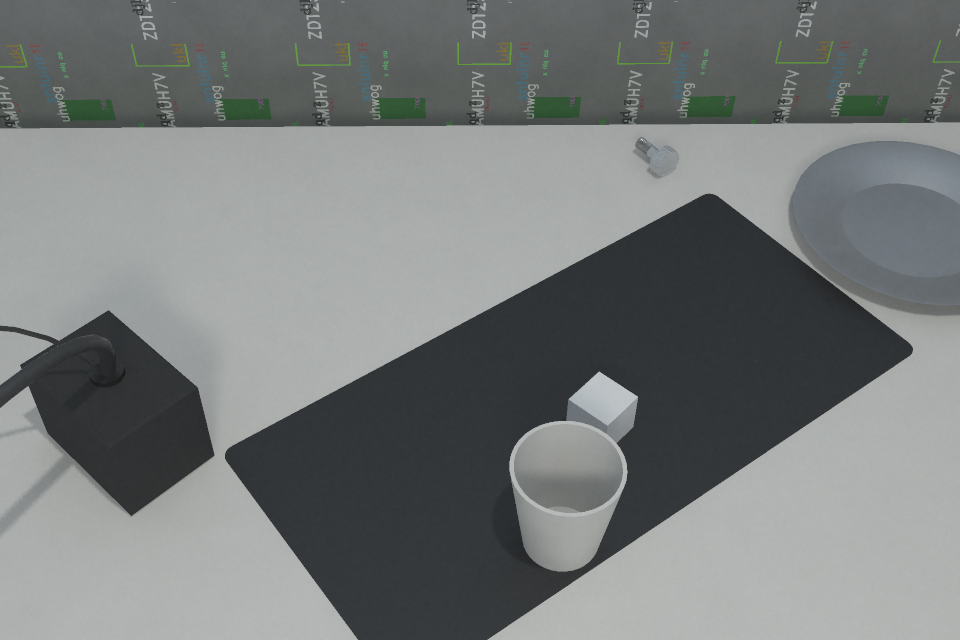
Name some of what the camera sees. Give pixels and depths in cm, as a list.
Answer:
- cup (565, 484): 91.1 cm

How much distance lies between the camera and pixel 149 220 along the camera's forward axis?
3.764 feet

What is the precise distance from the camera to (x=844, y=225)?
1.146 metres

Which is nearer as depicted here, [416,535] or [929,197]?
[416,535]

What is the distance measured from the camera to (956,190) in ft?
3.859

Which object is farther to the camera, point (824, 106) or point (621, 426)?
point (824, 106)

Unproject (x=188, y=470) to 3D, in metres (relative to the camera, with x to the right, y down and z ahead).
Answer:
(-0.226, 0.116, 0.944)

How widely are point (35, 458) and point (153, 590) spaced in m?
0.163

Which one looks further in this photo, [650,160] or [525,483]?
[650,160]

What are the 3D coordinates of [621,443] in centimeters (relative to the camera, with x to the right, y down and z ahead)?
(11.3, 9.8, 97.3)

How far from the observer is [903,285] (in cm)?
108.1

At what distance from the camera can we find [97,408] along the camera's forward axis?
0.882 m

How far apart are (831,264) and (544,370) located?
283mm

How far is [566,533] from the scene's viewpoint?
0.840 meters

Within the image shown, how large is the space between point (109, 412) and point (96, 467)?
0.198 feet

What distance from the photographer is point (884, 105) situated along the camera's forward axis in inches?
53.43

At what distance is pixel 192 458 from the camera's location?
94.0 cm

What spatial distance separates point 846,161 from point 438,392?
48.5cm
